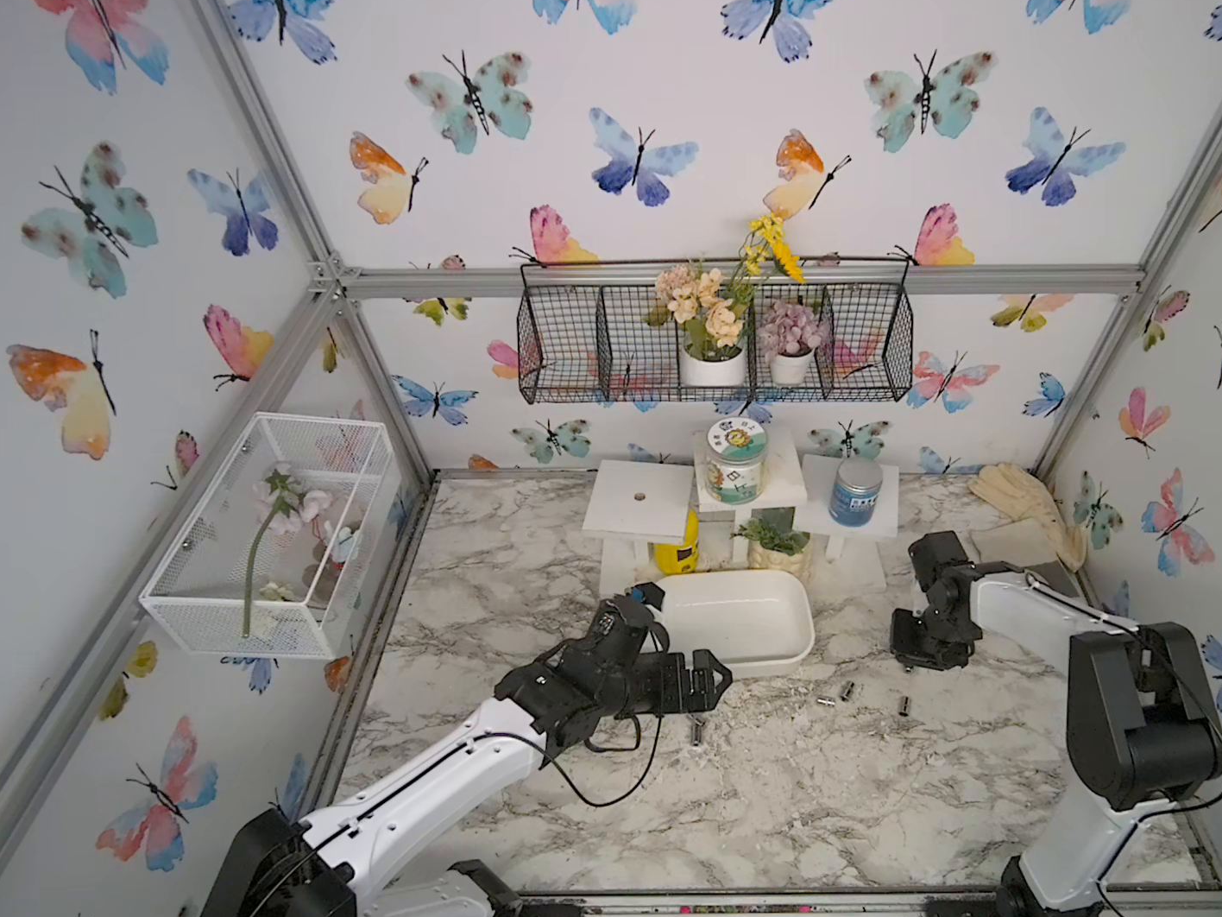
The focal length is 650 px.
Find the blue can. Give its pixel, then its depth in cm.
(858, 482), 89.9 cm
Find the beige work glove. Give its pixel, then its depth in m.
(1014, 488), 1.205 m
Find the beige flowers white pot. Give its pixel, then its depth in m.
(712, 350), 0.943 m
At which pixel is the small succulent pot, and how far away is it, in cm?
(771, 549), 99.6 cm
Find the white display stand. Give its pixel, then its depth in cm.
(645, 517), 96.4 cm
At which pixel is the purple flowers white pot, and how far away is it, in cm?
(789, 334), 91.2 cm
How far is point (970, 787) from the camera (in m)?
0.87
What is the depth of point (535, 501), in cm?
120.3
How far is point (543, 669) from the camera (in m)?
0.61
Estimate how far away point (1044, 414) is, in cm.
117.3
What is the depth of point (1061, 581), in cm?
107.3
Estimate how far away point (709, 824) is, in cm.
84.2
